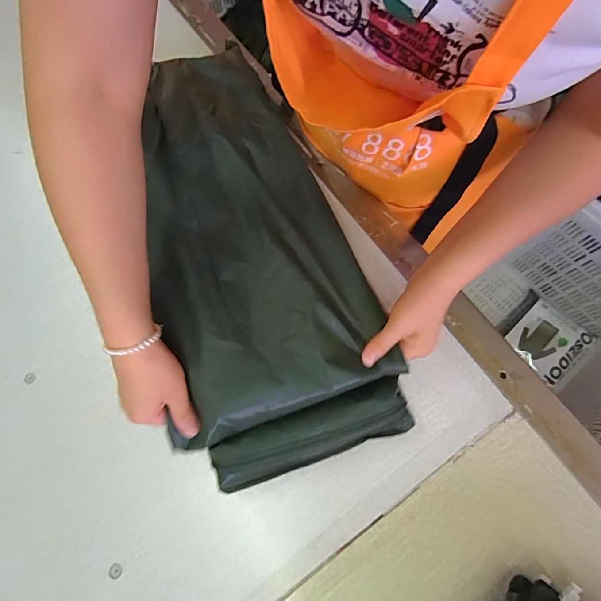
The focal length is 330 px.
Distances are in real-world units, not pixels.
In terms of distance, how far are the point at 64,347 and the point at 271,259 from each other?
11.38 inches

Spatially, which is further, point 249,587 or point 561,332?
point 561,332

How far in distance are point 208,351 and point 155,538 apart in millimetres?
213

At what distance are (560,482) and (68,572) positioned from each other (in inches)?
21.08

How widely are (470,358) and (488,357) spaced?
2.2cm

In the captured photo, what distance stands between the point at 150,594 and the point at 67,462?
16.7 centimetres

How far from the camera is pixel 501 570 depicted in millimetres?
343

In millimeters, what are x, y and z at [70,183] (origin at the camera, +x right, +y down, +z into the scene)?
(-172, -87, 250)

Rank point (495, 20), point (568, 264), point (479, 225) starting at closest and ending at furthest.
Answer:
point (495, 20)
point (479, 225)
point (568, 264)

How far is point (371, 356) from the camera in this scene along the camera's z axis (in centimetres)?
34.8

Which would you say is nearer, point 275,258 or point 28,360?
point 275,258

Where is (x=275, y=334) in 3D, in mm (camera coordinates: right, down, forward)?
(-26, 35, 346)

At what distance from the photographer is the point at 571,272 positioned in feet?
3.517

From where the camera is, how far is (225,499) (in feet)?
1.195

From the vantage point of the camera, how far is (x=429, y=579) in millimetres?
341

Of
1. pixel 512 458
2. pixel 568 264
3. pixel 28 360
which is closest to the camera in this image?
pixel 512 458

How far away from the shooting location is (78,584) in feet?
1.148

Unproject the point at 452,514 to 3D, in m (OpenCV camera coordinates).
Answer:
(0.164, 0.230, 0.360)

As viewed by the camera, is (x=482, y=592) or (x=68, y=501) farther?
(x=68, y=501)

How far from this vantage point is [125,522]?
364 mm

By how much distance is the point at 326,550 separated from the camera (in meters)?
0.351

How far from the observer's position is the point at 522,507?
35.7cm
